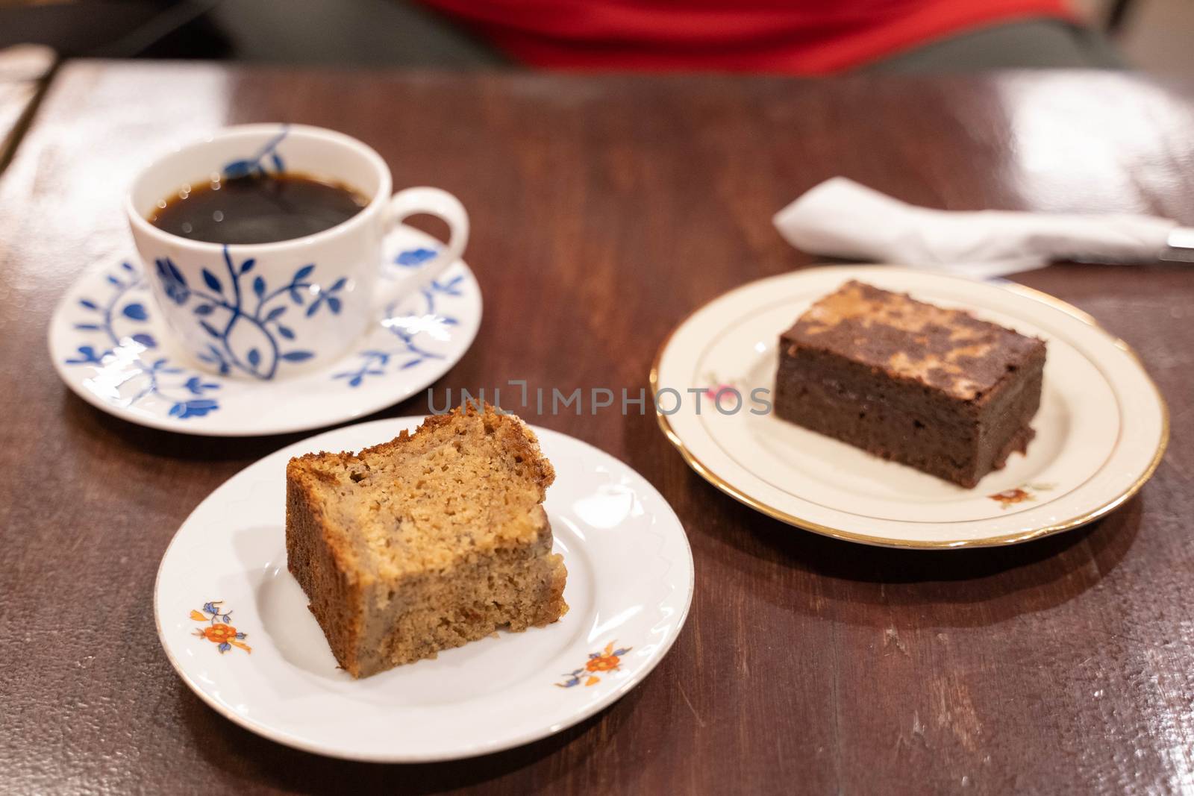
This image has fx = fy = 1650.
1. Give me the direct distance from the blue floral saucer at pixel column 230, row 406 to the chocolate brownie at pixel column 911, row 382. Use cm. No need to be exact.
23 centimeters
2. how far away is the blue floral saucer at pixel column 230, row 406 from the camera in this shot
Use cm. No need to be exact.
56 centimeters
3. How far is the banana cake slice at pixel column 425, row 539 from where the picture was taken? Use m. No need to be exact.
0.47 meters
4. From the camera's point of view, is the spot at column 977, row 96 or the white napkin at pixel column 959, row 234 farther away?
the spot at column 977, row 96
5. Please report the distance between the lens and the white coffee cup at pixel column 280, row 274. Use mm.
560 millimeters
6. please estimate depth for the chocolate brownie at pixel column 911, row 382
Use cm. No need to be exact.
54 centimeters
